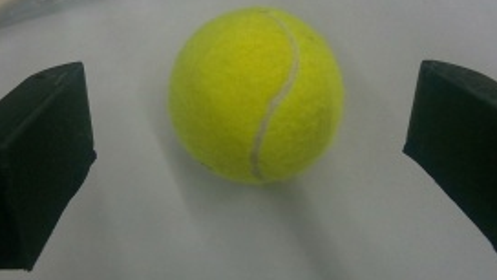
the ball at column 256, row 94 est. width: 6.3 centimeters
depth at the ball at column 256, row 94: 12.9 centimeters
